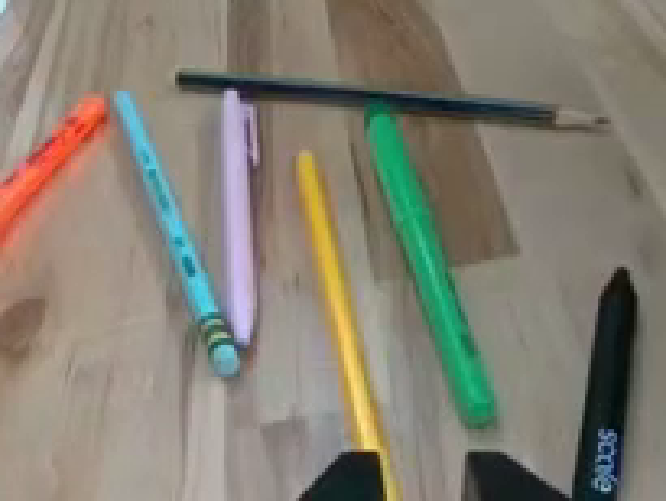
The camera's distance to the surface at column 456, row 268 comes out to 31 cm.
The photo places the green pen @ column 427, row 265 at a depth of 30 cm.
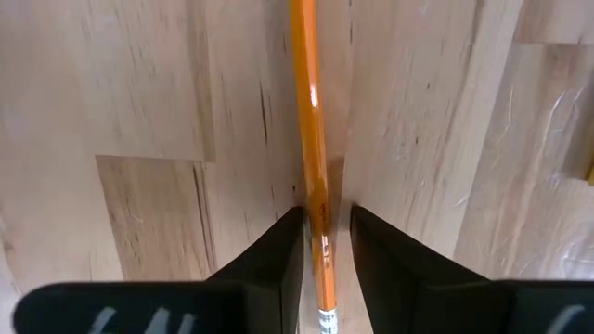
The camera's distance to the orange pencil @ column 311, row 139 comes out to 9 cm.
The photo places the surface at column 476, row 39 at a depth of 8 cm.
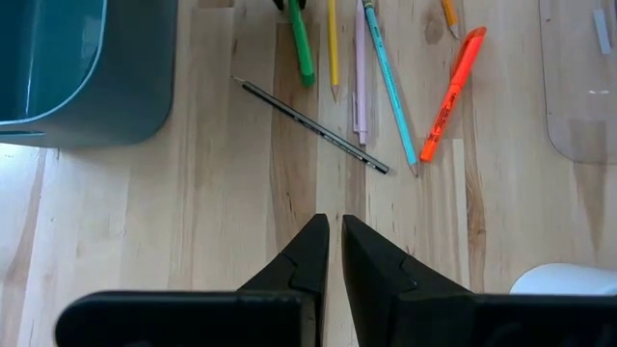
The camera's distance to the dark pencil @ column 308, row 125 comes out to 29 cm.
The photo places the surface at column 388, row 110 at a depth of 29 cm.
